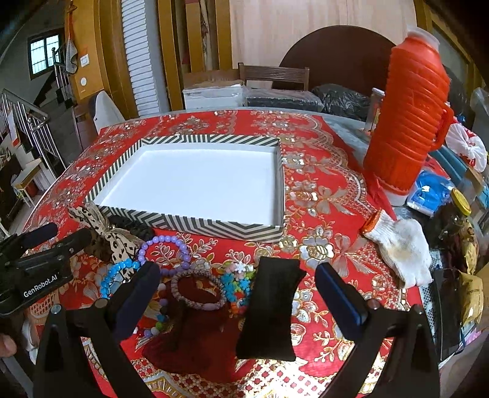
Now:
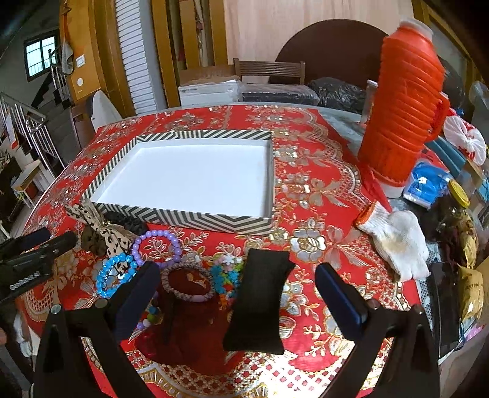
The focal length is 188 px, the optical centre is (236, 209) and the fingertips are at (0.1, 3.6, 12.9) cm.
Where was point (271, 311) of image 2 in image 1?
[282, 318]
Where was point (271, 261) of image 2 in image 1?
[281, 268]
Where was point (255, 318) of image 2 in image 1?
[266, 325]
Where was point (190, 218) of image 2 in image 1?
[200, 224]
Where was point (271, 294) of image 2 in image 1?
[282, 302]
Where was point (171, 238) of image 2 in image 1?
[179, 244]
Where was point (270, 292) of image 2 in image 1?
[281, 299]
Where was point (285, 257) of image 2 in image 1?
[295, 264]
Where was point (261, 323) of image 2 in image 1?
[272, 330]
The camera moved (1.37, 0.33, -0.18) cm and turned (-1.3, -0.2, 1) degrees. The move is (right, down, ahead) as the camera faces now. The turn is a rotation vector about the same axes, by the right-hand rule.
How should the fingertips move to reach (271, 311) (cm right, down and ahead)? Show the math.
Same point in image 1: (282, 318)
Lens distortion: too large to triangulate
Depth by eye ≈ 14.8 cm
Right of the camera ≈ 3.1 cm
Down from the camera ≈ 9.1 cm
From the fingertips = (right, down, depth) - fingertips = (3.1, 9.1, 14.8) - (0.1, 3.6, 12.9) = (3.0, 5.5, 1.9) cm
If I closed now, would that point be between the fingertips? no
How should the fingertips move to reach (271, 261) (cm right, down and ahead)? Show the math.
Same point in image 1: (281, 268)
Lens distortion: too large to triangulate
Depth by eye ≈ 18.5 cm
Right of the camera ≈ 3.6 cm
Down from the camera ≈ 5.3 cm
From the fingertips = (right, down, depth) - fingertips = (3.6, 5.3, 18.5) - (0.1, 3.6, 12.9) = (3.5, 1.7, 5.6) cm
If I closed now, would that point be between the fingertips? no
